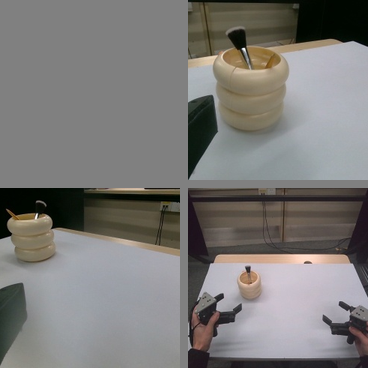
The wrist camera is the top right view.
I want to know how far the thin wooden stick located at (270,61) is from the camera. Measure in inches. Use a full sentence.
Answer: The camera sees the thin wooden stick located at (270,61) at a depth of 9.6 inches.
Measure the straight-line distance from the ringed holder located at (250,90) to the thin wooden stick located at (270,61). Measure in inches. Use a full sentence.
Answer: Between the ringed holder located at (250,90) and the thin wooden stick located at (270,61), the distance is 2.8 inches.
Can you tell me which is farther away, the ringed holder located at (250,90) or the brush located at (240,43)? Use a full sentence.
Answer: Of the ringed holder located at (250,90) and the brush located at (240,43), the camera is farther from the brush.
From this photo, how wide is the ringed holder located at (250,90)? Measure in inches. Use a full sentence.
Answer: The real width of the ringed holder located at (250,90) is roughly 3.6 inches.
